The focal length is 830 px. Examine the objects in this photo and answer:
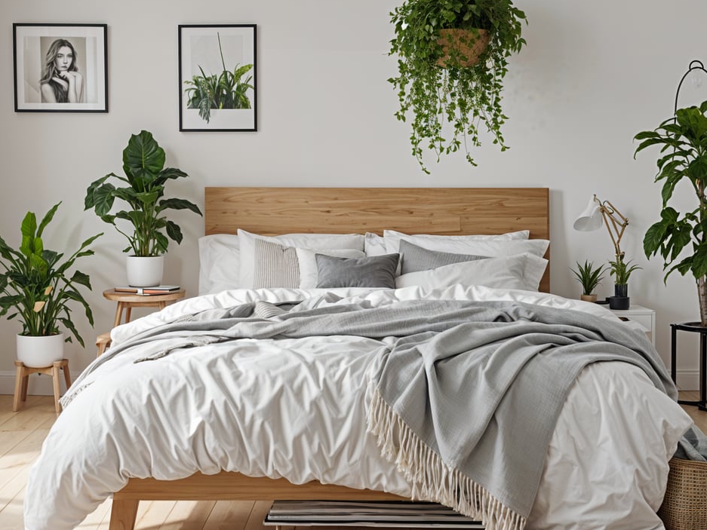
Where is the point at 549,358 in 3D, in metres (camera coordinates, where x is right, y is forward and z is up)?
(0.65, 2.72, -0.31)

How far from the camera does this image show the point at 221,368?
8.83ft

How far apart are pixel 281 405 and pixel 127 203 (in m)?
2.72

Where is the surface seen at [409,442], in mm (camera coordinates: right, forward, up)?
(173, 2568, -550)

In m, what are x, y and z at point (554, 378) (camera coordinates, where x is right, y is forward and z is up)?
(0.64, 2.62, -0.36)

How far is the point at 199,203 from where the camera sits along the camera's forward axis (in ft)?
16.2

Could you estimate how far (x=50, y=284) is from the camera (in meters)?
4.69

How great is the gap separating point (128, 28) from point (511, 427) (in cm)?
349

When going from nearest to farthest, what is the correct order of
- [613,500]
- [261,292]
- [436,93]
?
[613,500], [261,292], [436,93]

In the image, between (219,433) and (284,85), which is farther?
(284,85)

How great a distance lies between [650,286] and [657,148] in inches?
32.2

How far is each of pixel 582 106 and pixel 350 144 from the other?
54.5 inches

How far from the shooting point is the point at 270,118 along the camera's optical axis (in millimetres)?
4889

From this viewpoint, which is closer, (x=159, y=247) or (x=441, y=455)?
(x=441, y=455)

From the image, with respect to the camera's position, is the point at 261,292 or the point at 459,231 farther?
the point at 459,231

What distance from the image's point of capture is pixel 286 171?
4.92 m

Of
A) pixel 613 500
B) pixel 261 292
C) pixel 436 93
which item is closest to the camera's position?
pixel 613 500

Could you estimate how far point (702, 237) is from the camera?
15.9 ft

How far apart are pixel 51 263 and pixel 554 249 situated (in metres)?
2.86

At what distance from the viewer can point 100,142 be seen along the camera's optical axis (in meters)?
4.91

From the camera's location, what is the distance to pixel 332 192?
16.0ft

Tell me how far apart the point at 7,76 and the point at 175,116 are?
1008mm

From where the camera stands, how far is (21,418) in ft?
14.3
